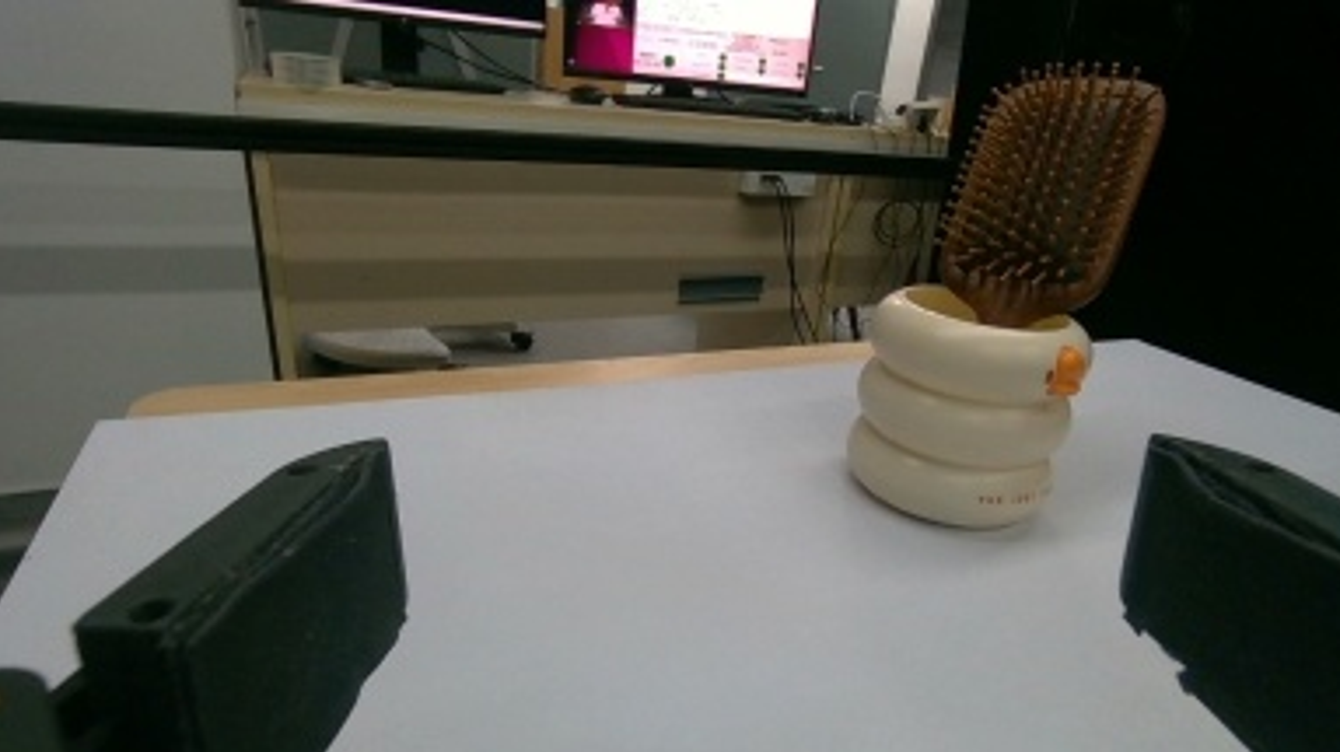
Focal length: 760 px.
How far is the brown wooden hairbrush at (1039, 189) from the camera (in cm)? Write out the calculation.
True size: about 8.0 cm
Opposite edges: (966, 163), (1127, 222)
Apparent size = sqrt((1127 - 966)^2 + (222 - 163)^2) = 171 px
Depth = focal length * true size / apparent size = 760 * 8.0 / 171 = 35.6 cm
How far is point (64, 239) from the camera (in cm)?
113.4
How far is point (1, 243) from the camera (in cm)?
110.3
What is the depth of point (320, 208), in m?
1.300
